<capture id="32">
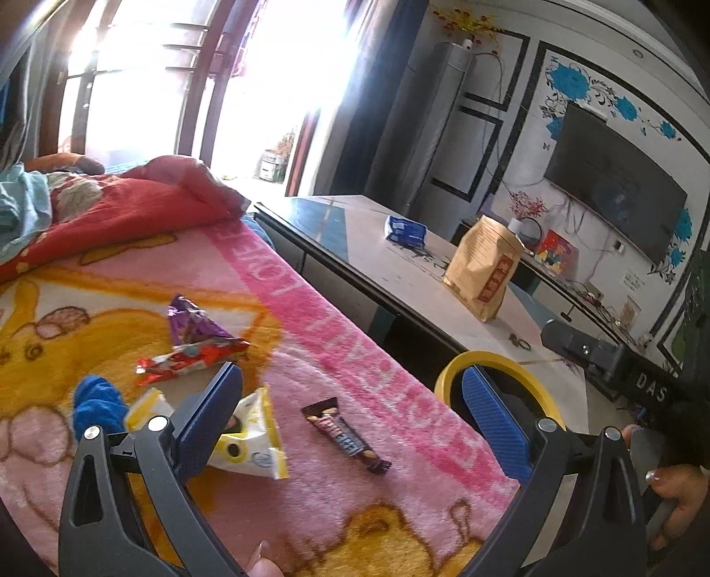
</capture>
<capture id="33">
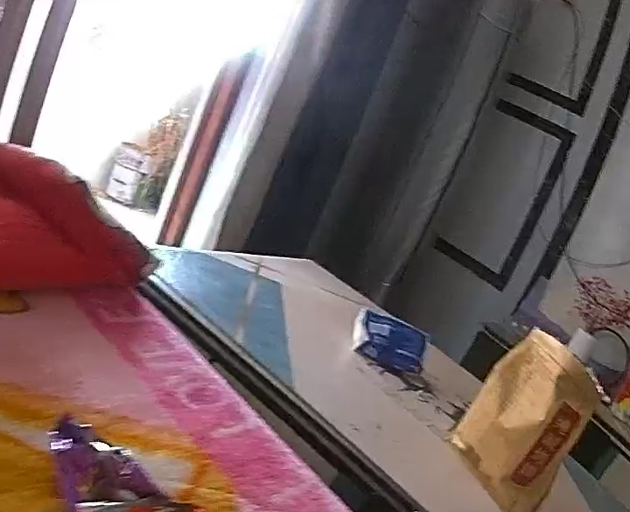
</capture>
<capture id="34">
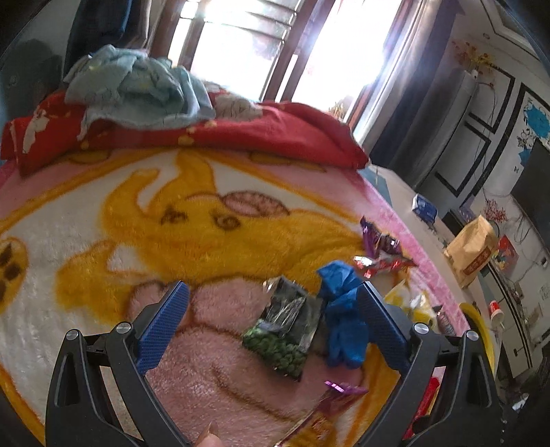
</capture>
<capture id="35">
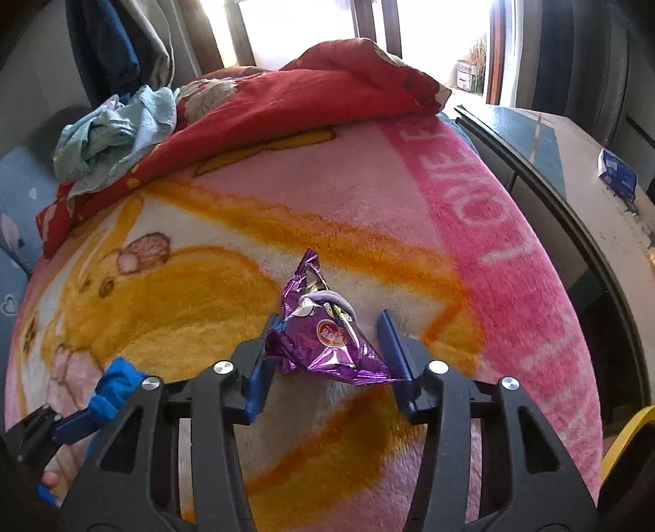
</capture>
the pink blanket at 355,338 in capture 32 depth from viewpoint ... 299 mm
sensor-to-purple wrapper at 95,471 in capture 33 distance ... 243 mm
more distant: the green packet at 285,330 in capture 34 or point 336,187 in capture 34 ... point 336,187 in capture 34
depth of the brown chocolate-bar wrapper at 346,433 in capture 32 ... 186 mm
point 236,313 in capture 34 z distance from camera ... 147 mm
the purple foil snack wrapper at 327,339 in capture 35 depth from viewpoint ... 98 mm
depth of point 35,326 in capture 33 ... 375 mm
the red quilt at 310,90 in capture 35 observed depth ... 240 mm
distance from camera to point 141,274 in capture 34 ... 138 mm
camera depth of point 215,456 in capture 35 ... 42 mm
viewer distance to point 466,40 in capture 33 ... 2105 mm
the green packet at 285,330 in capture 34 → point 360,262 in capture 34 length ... 130 mm
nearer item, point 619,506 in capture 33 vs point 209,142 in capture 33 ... point 619,506 in capture 33
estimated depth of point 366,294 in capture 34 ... 99 mm
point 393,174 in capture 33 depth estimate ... 2296 mm
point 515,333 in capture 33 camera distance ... 2130 mm
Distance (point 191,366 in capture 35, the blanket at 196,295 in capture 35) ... 48 mm
